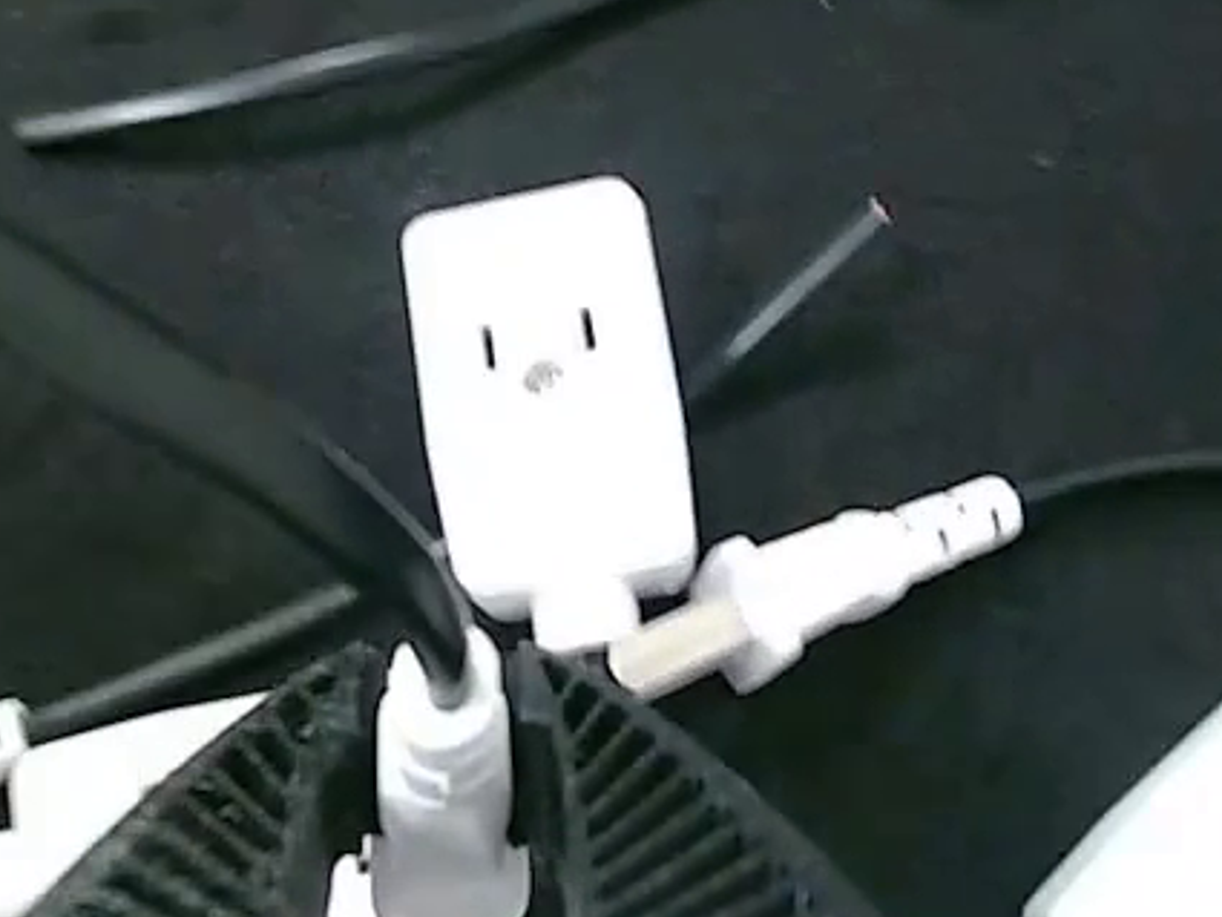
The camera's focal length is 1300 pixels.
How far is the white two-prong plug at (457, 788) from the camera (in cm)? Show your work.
Physical size: about 1.2 cm
Endpoints: (378, 799), (509, 781)
Size in pixels = sqrt((509 - 378)^2 + (799 - 781)^2) = 132 px
Distance = focal length * physical size / size in pixels = 1300 * 1.2 / 132 = 11.8 cm
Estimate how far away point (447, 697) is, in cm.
11.1
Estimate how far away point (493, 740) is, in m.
0.12
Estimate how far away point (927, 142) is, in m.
0.18
